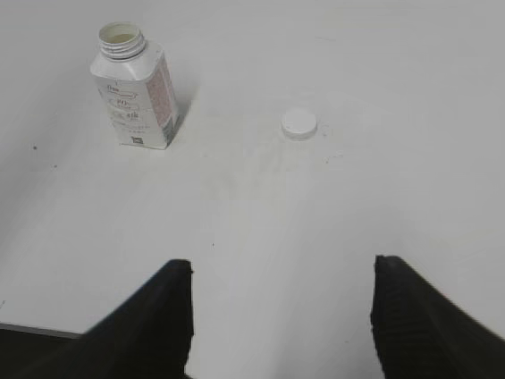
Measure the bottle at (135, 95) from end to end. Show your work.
True size ≈ 12.4 cm
Edge pixels: (117, 22), (148, 147)
Apparent size = √((148 − 117)² + (147 − 22)²) = 129 px
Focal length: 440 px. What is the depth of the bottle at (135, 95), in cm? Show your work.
Depth = focal length × true size ÷ apparent size = 440 × 12.4 ÷ 129 = 42.3 cm
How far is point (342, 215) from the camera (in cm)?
41.0
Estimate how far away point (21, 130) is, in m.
0.48
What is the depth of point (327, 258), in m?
0.38
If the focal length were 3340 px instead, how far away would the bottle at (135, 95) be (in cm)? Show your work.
Depth = focal length × true size ÷ apparent size = 3340 × 12.4 ÷ 129 = 321.1 cm
